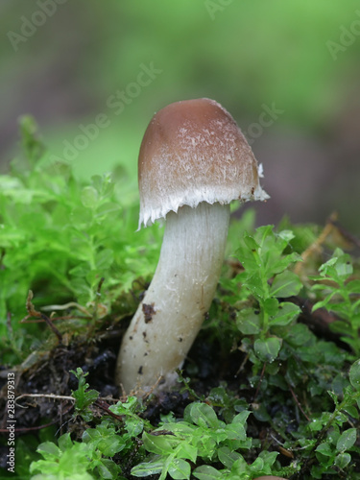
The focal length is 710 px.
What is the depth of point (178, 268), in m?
0.126
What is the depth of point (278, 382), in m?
0.124
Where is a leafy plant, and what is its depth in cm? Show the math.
Position in the image: (267, 289)
Edge pixels: (266, 361), (268, 226)
Span in the image = √((268 - 266)² + (361 - 226)²) = 135 px
Physical span ≈ 2.3 cm
Depth = focal length · physical span / span in the image = 710 · 2.3 / 135 = 12.1 cm
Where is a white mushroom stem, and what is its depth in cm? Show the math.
Position in the image: (176, 298)
Edge pixels: (137, 388), (214, 204)
Span in the image = √((214 - 137)² + (388 - 204)²) = 199 px
Physical span ≈ 3.6 cm
Depth = focal length · physical span / span in the image = 710 · 3.6 / 199 = 12.8 cm
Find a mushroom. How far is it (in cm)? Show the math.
Position in the image: (191, 236)
Edge pixels: (148, 389), (211, 101)
Span in the image = √((211 - 148)² + (389 - 101)²) = 295 px
Physical span ≈ 5.1 cm
Depth = focal length · physical span / span in the image = 710 · 5.1 / 295 = 12.3 cm
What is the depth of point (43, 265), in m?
0.152
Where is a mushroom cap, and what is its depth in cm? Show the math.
Position in the image: (194, 160)
Edge pixels: (138, 179), (247, 142)
Span in the image = √((247 - 138)² + (179 - 142)²) = 115 px
Physical span ≈ 1.9 cm
Depth = focal length · physical span / span in the image = 710 · 1.9 / 115 = 11.7 cm
